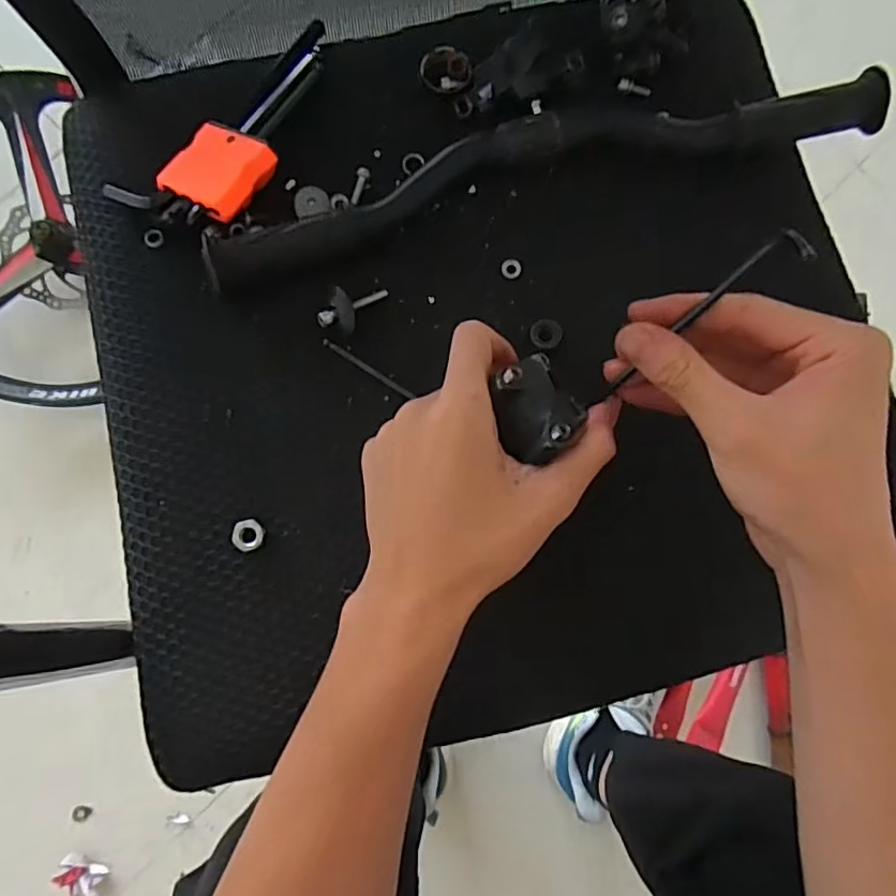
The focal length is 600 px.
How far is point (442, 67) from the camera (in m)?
0.38
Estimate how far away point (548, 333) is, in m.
0.36
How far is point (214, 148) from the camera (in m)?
0.36
